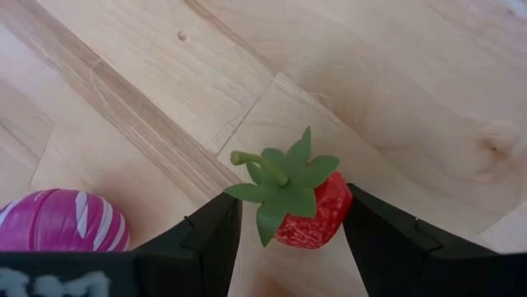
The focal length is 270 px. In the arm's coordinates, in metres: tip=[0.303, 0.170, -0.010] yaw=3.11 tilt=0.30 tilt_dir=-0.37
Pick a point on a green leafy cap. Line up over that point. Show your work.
Green leafy cap: pixel (283, 178)
Going straight down, the gripper lands at: (290, 195)
Gap right in the image ≈ 0.001 m
Gap up in the image ≈ 0.016 m
Image right, in the arm's axes = (cos(yaw), sin(yaw)) = (cos(3.11), sin(3.11)) = (-1.000, 0.032)
Image up, in the arm's axes = (-sin(yaw), cos(yaw)) = (-0.032, -1.000)
Move = gap right × image right + gap up × image up = 0.001 × (-1.000, 0.032) + 0.016 × (-0.032, -1.000) = (-0.002, -0.016) m
Goal = tip + move = (0.303, 0.170) + (-0.002, -0.016) = (0.301, 0.154) m
Distance to move = √((-0.002)² + (-0.016)²) = 0.016 m
Lined up already (within 0.02 m)? 0.016 < 0.02, so yes
